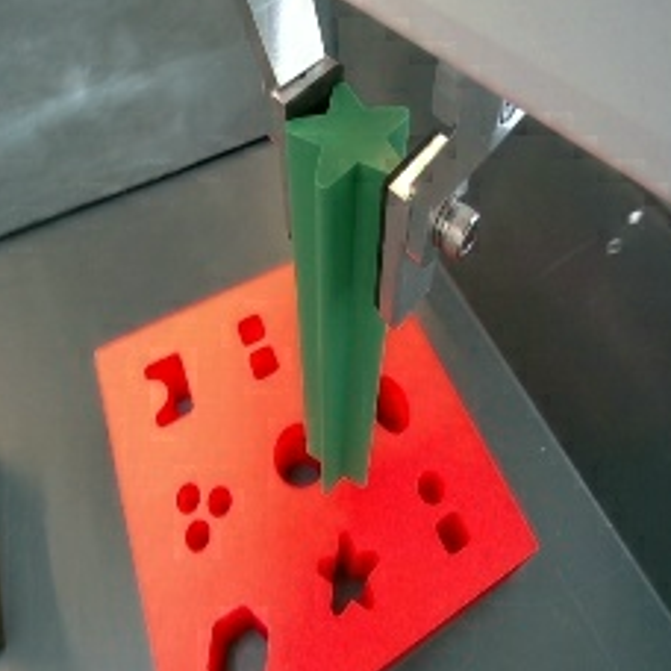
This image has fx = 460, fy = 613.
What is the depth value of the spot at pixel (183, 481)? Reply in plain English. The distance between the camera and the spot at pixel (183, 481) comes out to 295 mm.
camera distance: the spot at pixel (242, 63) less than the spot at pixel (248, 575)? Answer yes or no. no
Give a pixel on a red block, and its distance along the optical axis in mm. (434, 516), 295 mm
